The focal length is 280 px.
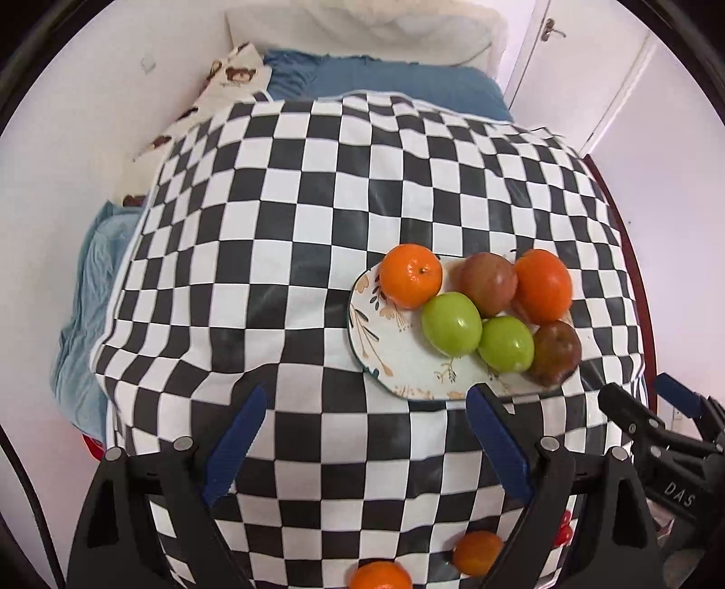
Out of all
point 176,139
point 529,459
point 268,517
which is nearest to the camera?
point 529,459

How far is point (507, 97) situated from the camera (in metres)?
1.27

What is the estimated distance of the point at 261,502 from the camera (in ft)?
0.65

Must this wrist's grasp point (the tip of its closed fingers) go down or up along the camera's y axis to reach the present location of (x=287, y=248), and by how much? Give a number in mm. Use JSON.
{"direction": "up", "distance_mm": 94}

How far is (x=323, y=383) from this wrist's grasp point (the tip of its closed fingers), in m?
0.11

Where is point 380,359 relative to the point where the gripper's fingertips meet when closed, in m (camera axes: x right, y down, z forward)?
(0.014, 0.013, 0.128)

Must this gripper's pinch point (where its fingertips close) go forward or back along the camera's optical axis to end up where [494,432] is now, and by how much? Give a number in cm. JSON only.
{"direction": "back", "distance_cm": 5.1}

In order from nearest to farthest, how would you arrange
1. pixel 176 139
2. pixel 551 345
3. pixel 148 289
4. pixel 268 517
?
pixel 268 517 → pixel 551 345 → pixel 148 289 → pixel 176 139

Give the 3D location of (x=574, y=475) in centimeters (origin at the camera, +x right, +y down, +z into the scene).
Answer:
(6.0, 4.7, 5.1)

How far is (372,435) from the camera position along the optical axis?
0.22m

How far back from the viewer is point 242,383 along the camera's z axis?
0.721ft

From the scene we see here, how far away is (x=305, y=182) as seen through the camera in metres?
0.28

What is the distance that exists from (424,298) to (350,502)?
0.673 ft

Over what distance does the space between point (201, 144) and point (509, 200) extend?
1.427 feet

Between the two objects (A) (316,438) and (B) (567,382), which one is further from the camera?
(B) (567,382)

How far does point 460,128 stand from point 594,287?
303 mm

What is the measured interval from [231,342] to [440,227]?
0.26 m

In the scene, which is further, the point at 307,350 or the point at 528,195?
the point at 528,195

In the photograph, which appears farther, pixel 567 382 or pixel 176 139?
pixel 176 139

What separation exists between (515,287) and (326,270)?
0.634ft

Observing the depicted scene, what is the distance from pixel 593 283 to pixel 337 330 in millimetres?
362

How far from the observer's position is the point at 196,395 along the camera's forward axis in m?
0.20

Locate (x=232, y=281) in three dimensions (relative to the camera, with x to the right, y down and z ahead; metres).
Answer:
(-0.130, -0.027, 0.249)

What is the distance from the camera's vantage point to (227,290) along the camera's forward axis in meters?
0.25

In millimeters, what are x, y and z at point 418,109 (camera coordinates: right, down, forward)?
(82, -311, 345)

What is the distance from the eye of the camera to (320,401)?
0.23 m

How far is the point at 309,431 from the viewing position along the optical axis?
213 millimetres
